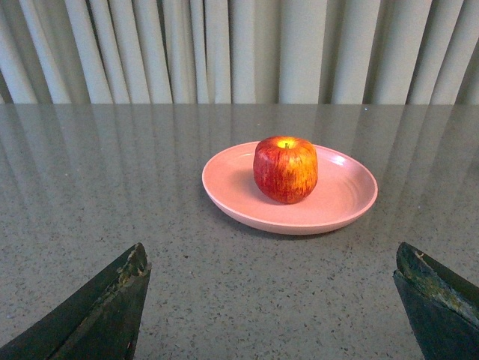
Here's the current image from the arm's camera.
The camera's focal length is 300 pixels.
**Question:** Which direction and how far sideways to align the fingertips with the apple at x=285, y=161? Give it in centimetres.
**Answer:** 3.8 centimetres right

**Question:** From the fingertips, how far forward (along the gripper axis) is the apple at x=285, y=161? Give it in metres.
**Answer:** approximately 0.192 metres

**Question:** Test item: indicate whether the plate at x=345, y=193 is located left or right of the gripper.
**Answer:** right

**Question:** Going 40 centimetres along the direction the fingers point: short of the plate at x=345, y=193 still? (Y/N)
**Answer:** N

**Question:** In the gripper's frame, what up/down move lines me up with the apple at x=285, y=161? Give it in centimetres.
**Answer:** 6.0 centimetres down

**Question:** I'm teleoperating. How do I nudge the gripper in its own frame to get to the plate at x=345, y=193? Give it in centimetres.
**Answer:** 11.6 centimetres right, 11.4 centimetres down, 22.0 centimetres forward

